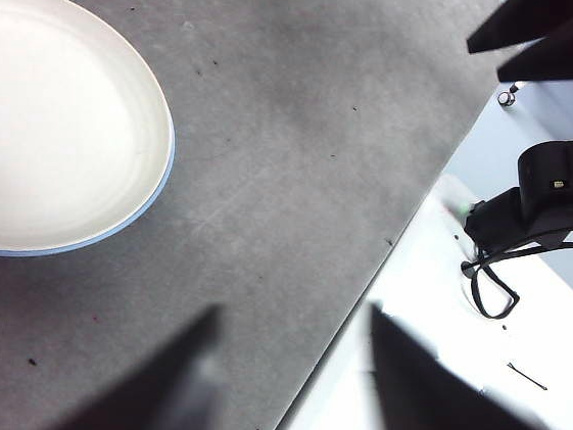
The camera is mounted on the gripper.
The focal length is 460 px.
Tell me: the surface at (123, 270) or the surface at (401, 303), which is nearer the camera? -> surface at (123, 270)
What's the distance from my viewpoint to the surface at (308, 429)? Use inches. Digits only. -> 13.8
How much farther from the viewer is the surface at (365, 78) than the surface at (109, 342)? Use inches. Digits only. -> 9.5
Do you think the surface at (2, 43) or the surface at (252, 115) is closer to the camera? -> surface at (2, 43)
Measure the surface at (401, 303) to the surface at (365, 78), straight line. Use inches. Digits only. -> 10.7
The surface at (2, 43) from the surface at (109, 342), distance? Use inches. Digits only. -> 8.3
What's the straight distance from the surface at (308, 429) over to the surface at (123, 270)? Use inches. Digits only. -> 7.1
